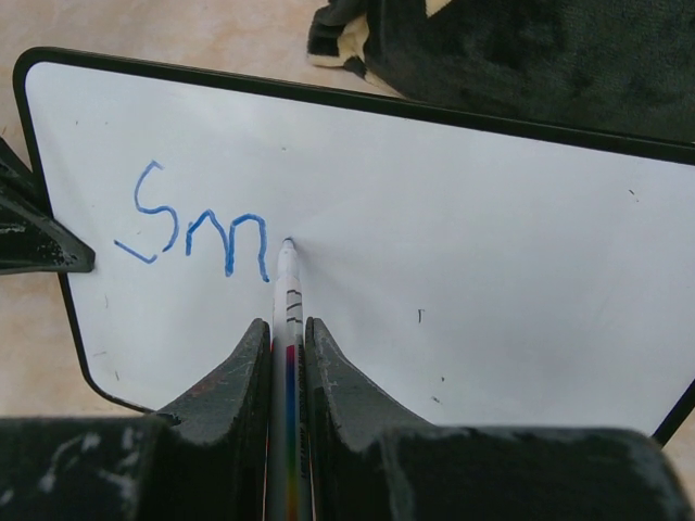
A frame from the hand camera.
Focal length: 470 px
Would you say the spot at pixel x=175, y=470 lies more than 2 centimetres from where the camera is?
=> Yes.
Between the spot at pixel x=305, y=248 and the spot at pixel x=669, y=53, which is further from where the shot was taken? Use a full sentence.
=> Comparing how far the spot at pixel x=669, y=53 and the spot at pixel x=305, y=248 are from the camera, the farther is the spot at pixel x=669, y=53.
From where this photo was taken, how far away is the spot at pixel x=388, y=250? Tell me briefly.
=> The depth of the spot at pixel x=388, y=250 is 19.0 centimetres.
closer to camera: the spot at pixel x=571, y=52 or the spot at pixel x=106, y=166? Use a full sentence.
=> Looking at the spot at pixel x=571, y=52 and the spot at pixel x=106, y=166, what sits nearer the lens is the spot at pixel x=106, y=166.
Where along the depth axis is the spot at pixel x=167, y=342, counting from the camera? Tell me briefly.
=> The spot at pixel x=167, y=342 sits 25.1 centimetres from the camera.
